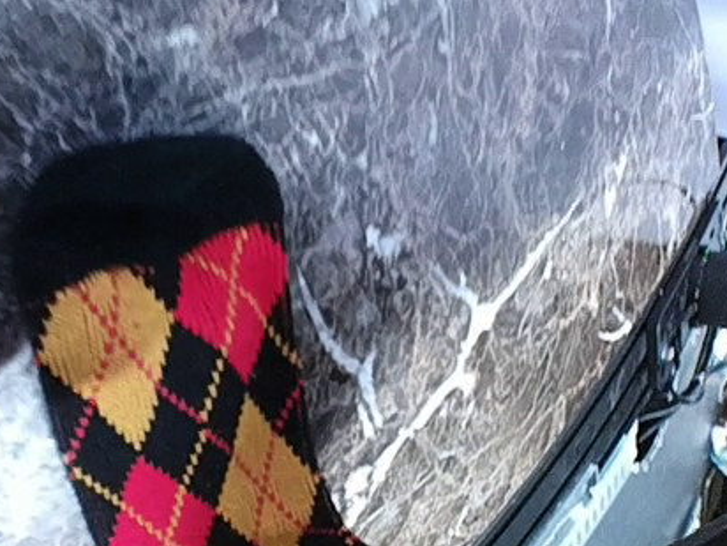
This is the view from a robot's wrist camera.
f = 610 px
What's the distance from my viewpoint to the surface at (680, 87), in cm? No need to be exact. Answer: 42 centimeters.
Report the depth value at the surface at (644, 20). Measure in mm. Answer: Approximately 359 millimeters.
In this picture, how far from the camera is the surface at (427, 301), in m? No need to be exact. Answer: It's about 0.22 meters away.
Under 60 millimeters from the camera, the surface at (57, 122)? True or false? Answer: False.
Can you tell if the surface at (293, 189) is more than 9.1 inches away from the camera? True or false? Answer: False.
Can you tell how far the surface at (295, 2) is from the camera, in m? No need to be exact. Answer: Depth: 0.17 meters.
